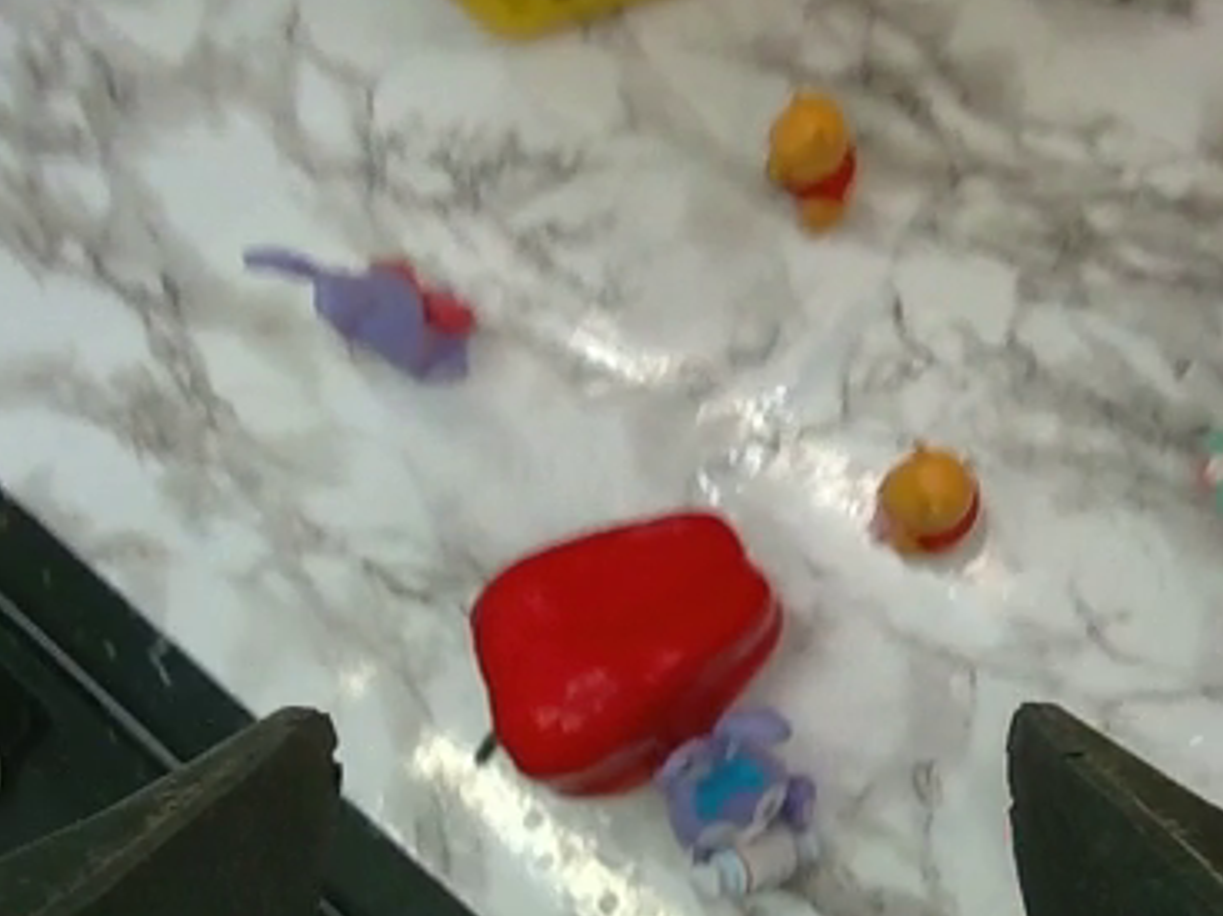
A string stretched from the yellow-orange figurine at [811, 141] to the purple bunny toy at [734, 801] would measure 20 cm.
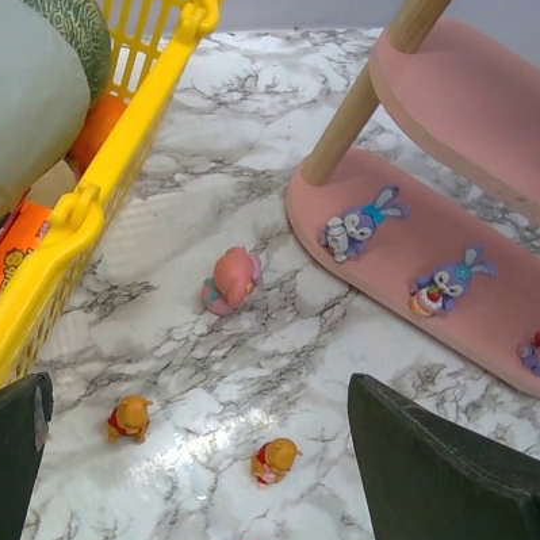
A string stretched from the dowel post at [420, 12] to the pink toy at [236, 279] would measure 25 cm.
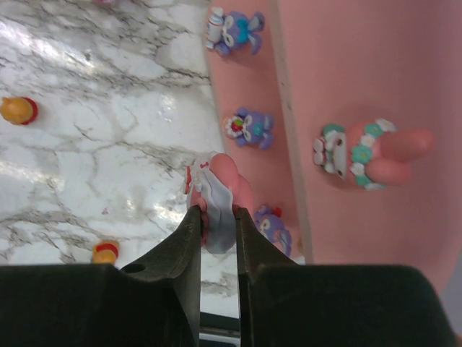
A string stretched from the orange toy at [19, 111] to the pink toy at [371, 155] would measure 31 cm.
